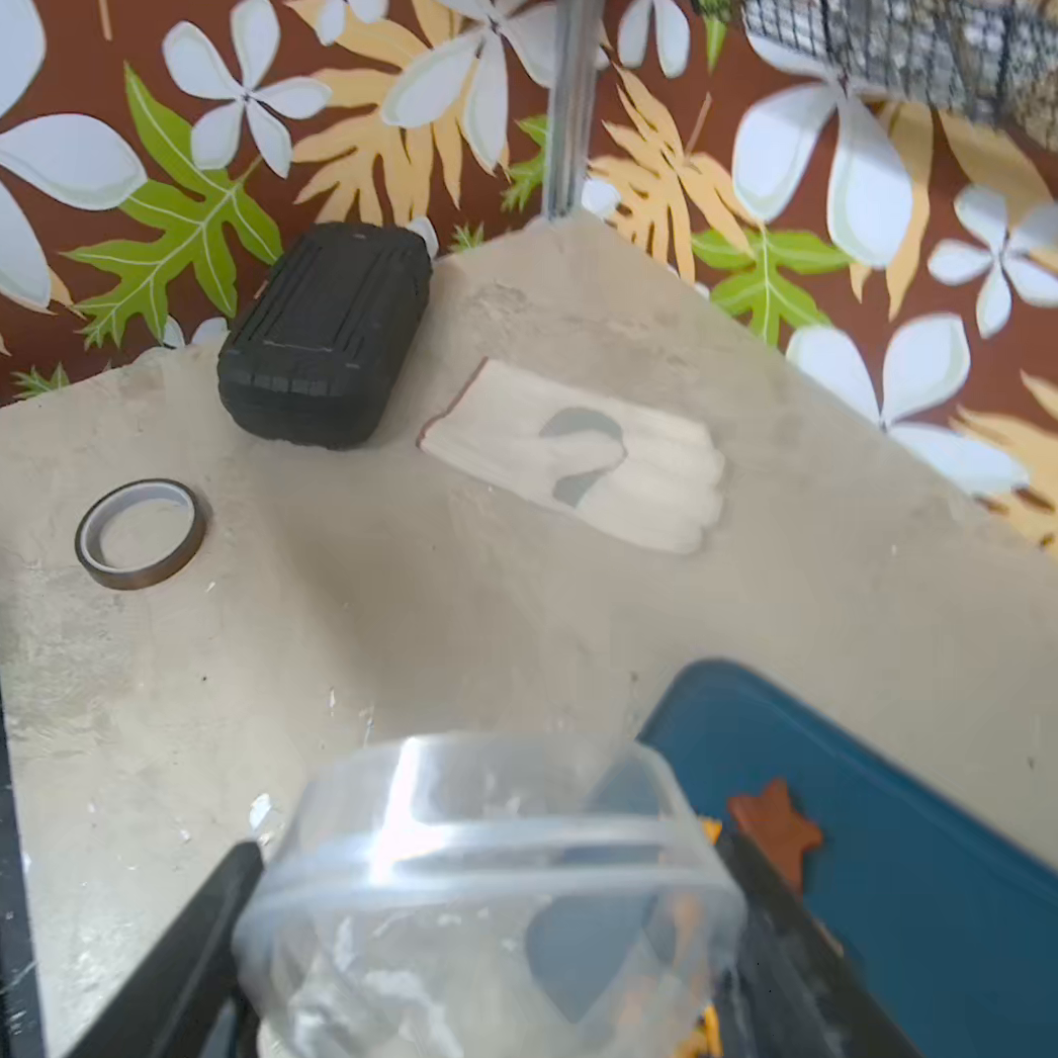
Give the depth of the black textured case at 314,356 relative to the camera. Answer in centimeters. 56.3 centimeters
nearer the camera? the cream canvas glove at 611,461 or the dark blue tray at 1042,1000 the dark blue tray
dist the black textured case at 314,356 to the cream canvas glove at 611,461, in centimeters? 25.8 centimeters
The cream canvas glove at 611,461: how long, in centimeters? 23.9 centimeters
